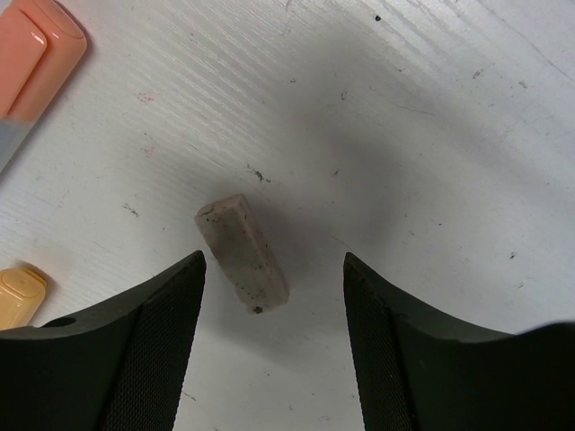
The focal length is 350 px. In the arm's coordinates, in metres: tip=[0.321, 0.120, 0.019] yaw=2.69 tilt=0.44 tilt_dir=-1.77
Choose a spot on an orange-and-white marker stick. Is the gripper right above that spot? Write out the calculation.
Orange-and-white marker stick: pixel (42, 42)
Going straight down, the gripper lands at: (273, 256)
Gap right in the image ≈ -0.072 m
Gap up in the image ≈ 0.083 m
Image right, in the arm's axes = (cos(yaw), sin(yaw)) = (cos(2.69), sin(2.69)) = (-0.900, 0.436)
Image up, in the arm's axes = (-sin(yaw), cos(yaw)) = (-0.436, -0.900)
Move = gap right × image right + gap up × image up = -0.072 × (-0.900, 0.436) + 0.083 × (-0.436, -0.900) = (0.029, -0.106) m
Goal = tip + move = (0.321, 0.120) + (0.029, -0.106) = (0.350, 0.014) m
Length of the move = √(0.029² + (-0.106)²) = 0.110 m
Lined up (within 0.02 m)? 0.110 ≥ 0.02, so no
